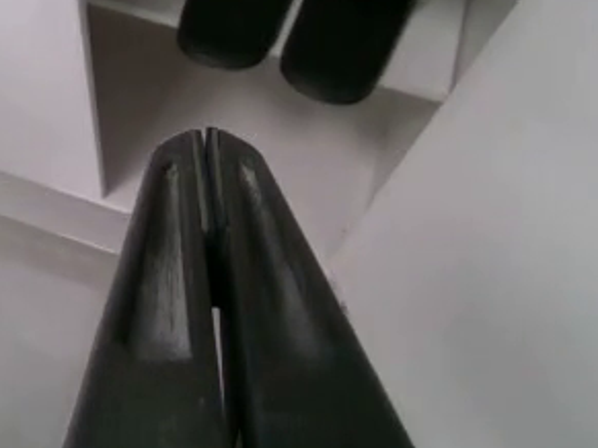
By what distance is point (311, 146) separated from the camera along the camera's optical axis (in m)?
0.80

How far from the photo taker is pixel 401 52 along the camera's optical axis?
56.7cm

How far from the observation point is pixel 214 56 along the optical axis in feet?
1.85

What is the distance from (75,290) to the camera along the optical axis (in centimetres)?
84.0

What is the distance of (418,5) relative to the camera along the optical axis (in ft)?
1.82

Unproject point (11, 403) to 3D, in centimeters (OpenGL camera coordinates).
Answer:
(-35.4, -22.4, -78.7)

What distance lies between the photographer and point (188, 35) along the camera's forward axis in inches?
21.94

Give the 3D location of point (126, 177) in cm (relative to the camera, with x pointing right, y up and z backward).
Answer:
(-19.8, 5.3, -74.4)

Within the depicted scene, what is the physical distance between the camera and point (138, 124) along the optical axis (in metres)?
0.79

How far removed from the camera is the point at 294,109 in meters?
0.83

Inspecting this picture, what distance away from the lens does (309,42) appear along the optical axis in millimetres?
557
